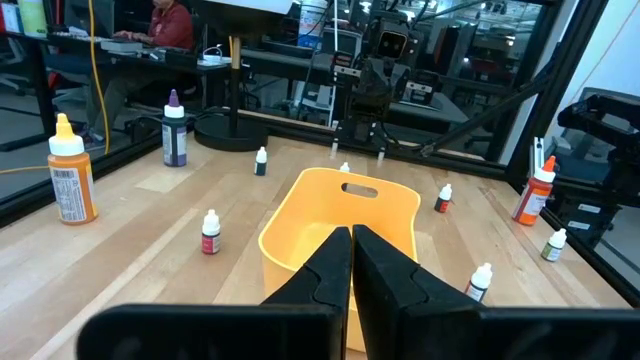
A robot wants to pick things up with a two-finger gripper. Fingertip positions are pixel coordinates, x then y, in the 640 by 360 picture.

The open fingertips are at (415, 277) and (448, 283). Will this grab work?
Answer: No

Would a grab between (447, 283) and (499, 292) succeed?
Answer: Yes

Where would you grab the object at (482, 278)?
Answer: [[458, 287], [491, 293]]

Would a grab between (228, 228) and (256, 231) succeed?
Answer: No

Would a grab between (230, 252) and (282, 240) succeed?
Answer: No

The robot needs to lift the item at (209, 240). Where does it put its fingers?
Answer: [[192, 239], [229, 239]]

